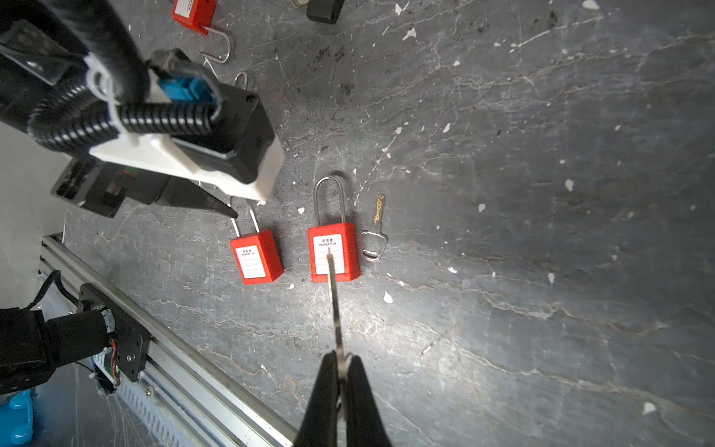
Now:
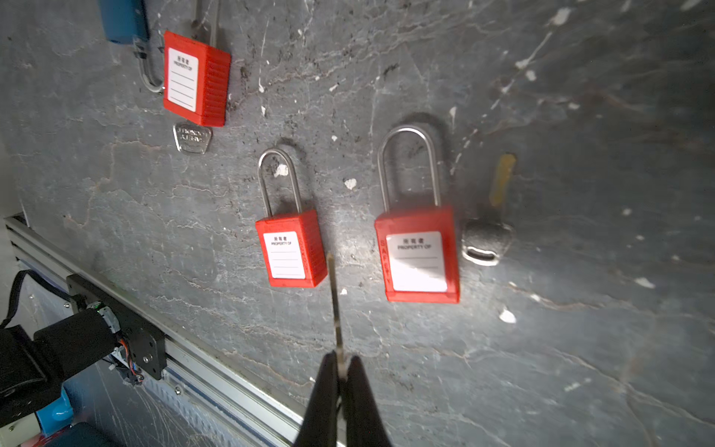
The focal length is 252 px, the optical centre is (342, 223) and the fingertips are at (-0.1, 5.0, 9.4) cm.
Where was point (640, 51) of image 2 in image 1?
[431, 148]
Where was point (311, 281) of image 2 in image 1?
[270, 278]
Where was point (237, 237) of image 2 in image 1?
[226, 247]
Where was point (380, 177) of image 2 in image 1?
[313, 204]
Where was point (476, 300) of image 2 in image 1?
[370, 287]
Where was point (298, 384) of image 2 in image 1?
[252, 373]
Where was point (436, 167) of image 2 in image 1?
[345, 201]
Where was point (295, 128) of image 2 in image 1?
[273, 176]
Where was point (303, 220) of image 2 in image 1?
[260, 237]
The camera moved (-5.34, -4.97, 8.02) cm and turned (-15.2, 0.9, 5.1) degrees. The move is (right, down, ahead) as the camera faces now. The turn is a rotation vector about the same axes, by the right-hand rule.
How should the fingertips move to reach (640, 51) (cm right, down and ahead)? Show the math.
Match in image 1: (431, 148)
Lens distortion: small
Corrected for the turn = (431, 148) rotated by (15.2, -0.9, -5.1) degrees = (427, 59)
Shift in x = 427 − 640 = -213 px
Pixels from centre = 427 − 342 = 85 px
Depth = (focal length × move right − pixels from centre × move ahead) ÷ shift = (252 × (-5.34) − 85 × 8.02) ÷ (-213) = (-1345.68 − 681.7) ÷ (-213) = -2027.38 ÷ (-213) = 9.5 cm
Right of the camera ≈ 11.3 cm
Down from the camera ≈ -6.1 cm
Offset = (right, down, depth) − fingertips = (11.3, -6.1, 9.5) − (-0.1, 5.0, 9.4) = (11.4, -11.1, 0.1) cm
If I closed now, would that point be between the fingertips? no
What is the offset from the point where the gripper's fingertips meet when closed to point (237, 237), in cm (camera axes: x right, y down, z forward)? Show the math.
Match in image 1: (226, 247)
Lens distortion: small
Corrected for the turn = (226, 247) rotated by (15.2, -0.9, -5.1) degrees = (220, 190)
Shift in y = 190 − 237 = -47 px
Pixels from centre = 190 − 223 = -33 px
Depth = (focal length × move down − pixels from centre × move ahead) ÷ shift = (252 × (-4.97) − (-33) × 8.02) ÷ (-47) = (-1252.44 − (-264.66)) ÷ (-47) = -987.78 ÷ (-47) = 21.0 cm
Right of the camera ≈ -8.7 cm
Down from the camera ≈ 1.0 cm
Offset = (right, down, depth) − fingertips = (-8.7, 1.0, 21.0) − (-0.1, 5.0, 9.4) = (-8.6, -4.0, 11.6) cm
If I closed now, would that point be between the fingertips? no
